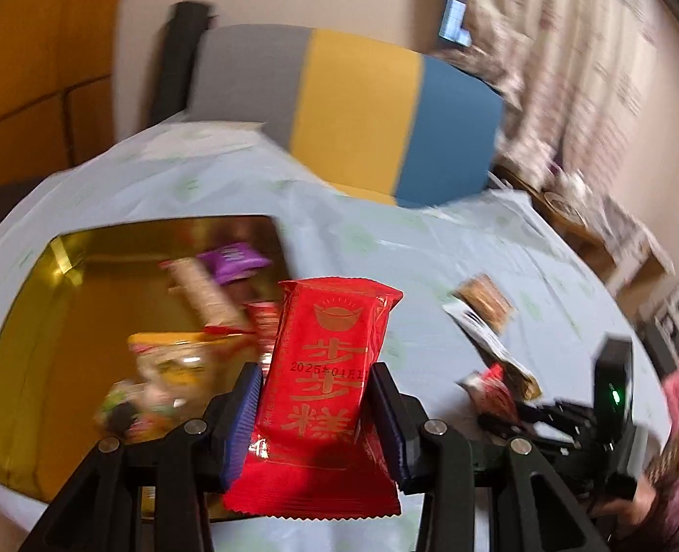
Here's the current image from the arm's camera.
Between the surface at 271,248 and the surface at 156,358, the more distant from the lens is the surface at 271,248.
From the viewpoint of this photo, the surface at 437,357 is 29.6 centimeters away.
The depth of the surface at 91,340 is 20.6 centimeters.
